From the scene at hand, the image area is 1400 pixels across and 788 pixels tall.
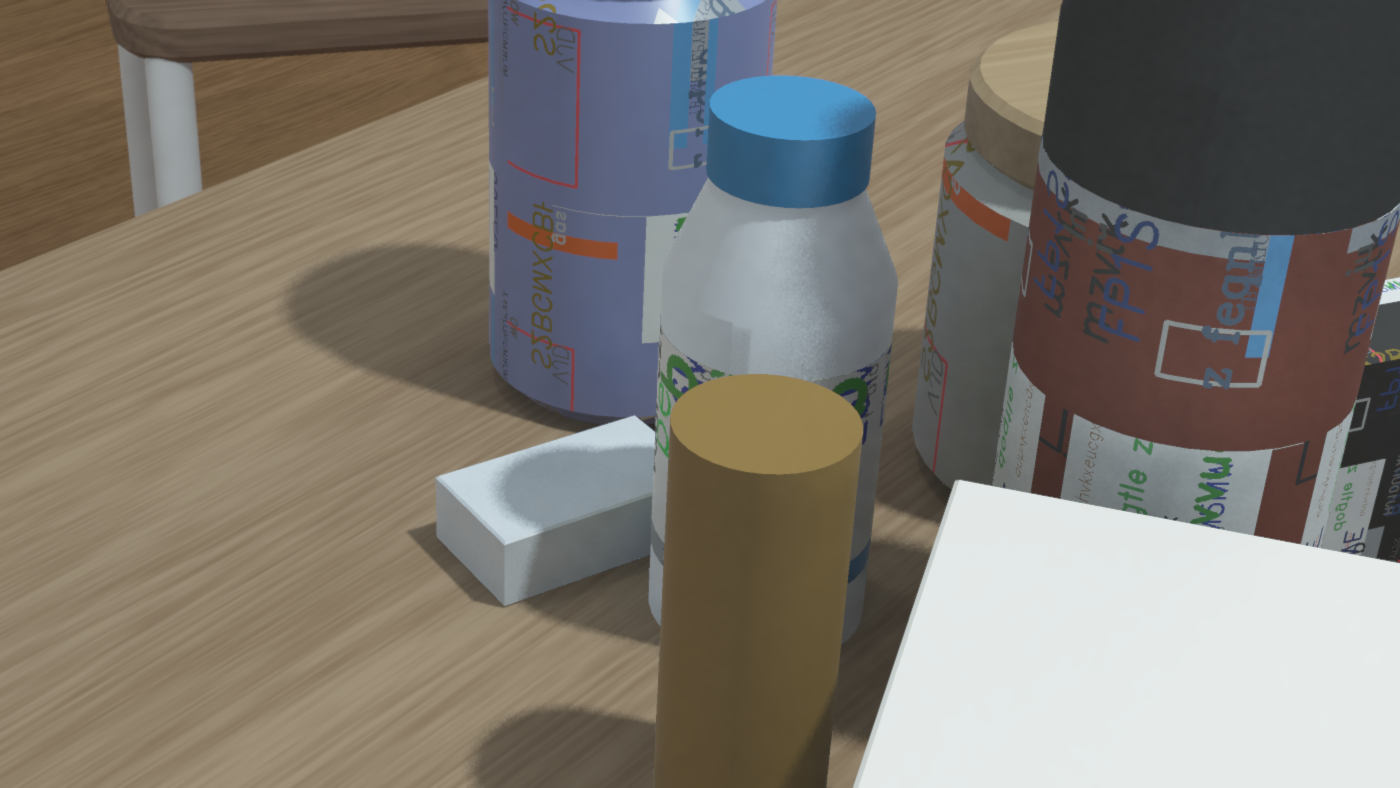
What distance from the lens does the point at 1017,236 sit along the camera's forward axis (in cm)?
41.5

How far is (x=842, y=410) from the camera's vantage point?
0.34m

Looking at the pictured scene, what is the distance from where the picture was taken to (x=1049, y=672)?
0.29m

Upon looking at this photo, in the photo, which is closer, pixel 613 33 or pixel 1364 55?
pixel 1364 55

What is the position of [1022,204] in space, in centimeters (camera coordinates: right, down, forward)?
(6.5, -3.8, 41.5)

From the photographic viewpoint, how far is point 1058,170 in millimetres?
337

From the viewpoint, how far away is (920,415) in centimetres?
46.4

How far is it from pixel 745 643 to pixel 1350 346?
0.363 feet

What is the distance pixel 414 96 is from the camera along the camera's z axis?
7.644 feet

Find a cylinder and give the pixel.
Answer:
(754,582)

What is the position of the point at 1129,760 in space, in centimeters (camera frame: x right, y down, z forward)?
(5.8, 4.9, 27.8)

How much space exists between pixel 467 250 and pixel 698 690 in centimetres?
23.8

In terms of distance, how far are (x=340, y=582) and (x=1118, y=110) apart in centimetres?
19.2

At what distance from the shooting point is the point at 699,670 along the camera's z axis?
343mm

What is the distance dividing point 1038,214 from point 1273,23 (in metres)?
0.06

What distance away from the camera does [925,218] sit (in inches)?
23.15

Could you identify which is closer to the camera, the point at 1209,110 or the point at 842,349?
the point at 1209,110

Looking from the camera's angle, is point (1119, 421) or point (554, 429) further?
point (554, 429)
